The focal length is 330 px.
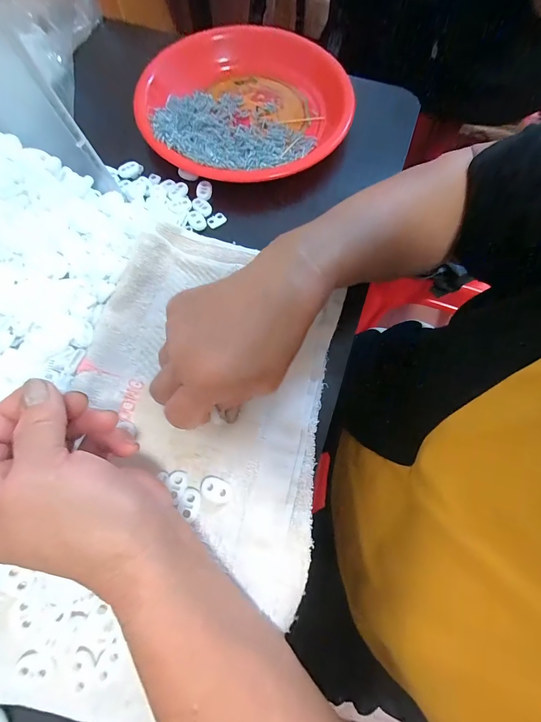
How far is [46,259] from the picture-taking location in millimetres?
269

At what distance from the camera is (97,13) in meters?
0.423

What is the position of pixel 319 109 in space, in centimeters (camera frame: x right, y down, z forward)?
(5.5, -28.3, 36.8)

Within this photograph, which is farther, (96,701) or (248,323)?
(96,701)

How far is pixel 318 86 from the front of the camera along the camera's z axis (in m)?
0.370

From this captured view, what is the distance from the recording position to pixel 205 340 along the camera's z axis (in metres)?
0.179

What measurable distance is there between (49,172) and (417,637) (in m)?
0.433

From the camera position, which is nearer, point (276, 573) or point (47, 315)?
point (276, 573)

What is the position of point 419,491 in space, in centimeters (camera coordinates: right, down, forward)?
(10.3, 9.0, 22.8)

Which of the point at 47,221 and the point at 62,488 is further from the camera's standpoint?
the point at 47,221

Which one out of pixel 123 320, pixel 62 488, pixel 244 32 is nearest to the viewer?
pixel 62 488

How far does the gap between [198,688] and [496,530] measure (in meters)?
0.166

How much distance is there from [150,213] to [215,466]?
23.7cm

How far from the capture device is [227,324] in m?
0.179

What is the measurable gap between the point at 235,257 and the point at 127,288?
99 millimetres

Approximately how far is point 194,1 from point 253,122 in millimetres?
483

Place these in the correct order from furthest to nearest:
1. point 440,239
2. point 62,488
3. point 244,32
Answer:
point 244,32
point 440,239
point 62,488

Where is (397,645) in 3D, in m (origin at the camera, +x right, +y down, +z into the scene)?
(0.083, 0.186, 0.216)

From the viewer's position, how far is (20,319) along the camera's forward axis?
0.255 metres

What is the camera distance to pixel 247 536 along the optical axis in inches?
9.06

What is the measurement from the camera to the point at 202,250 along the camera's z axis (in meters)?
0.310

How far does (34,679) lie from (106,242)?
1.005 ft

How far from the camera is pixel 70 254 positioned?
10.82 inches
